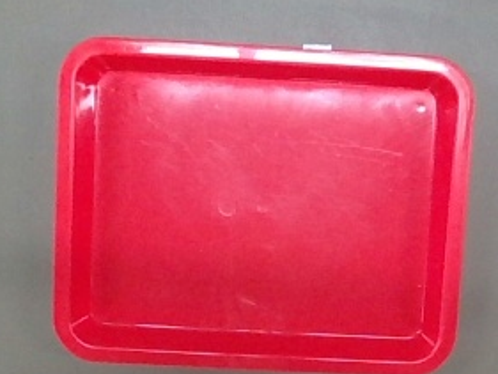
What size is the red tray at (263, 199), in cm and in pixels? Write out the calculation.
True size ≈ 33.1 cm
Opposite edges: (57, 196), (462, 219)
Size in pixels = sqrt((462 - 57)^2 + (219 - 196)^2) = 406 px
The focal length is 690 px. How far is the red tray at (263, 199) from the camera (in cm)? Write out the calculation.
Distance from the camera = focal length * true size / size in pixels = 690 * 33.1 / 406 = 56.3 cm
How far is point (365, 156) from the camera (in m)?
0.586
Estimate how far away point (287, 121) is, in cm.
58.1
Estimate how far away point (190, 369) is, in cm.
60.0
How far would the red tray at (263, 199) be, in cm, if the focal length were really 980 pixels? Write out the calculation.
Distance from the camera = focal length * true size / size in pixels = 980 * 33.1 / 406 = 79.9 cm
